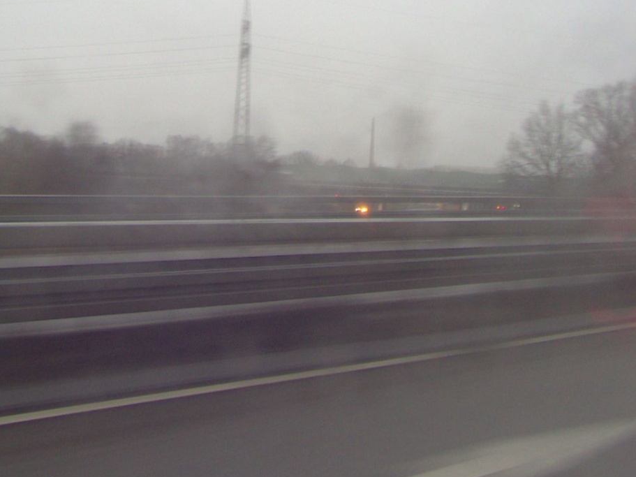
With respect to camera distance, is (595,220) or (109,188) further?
(109,188)

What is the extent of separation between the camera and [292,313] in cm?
757

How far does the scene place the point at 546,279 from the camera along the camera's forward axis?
10543 mm

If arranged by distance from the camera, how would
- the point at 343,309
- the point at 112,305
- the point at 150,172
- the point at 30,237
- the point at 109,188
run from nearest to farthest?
the point at 30,237 < the point at 112,305 < the point at 343,309 < the point at 109,188 < the point at 150,172

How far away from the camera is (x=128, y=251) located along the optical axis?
6.00 meters

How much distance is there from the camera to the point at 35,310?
5151 mm

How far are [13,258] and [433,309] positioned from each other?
4522 mm

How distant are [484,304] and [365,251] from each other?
143 centimetres

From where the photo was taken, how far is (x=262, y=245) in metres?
7.12

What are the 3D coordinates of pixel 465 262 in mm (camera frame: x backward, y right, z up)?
(-8550, 1677, -252)

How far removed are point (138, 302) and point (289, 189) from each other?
44.2 feet

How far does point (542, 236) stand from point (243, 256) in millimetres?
5134

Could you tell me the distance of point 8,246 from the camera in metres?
5.18

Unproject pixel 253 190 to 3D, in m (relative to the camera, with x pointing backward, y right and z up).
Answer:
(-18.36, -1.76, 1.23)

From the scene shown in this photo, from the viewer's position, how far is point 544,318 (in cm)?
817

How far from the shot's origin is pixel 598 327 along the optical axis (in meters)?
8.31

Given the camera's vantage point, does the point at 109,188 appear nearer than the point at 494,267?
No

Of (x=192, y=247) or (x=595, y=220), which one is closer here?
(x=192, y=247)

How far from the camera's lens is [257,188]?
18514 millimetres

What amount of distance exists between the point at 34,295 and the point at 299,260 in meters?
2.71

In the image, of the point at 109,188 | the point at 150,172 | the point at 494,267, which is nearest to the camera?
the point at 494,267

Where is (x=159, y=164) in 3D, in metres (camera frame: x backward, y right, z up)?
(-54.90, -12.98, 5.79)

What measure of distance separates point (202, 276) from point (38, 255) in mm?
1468
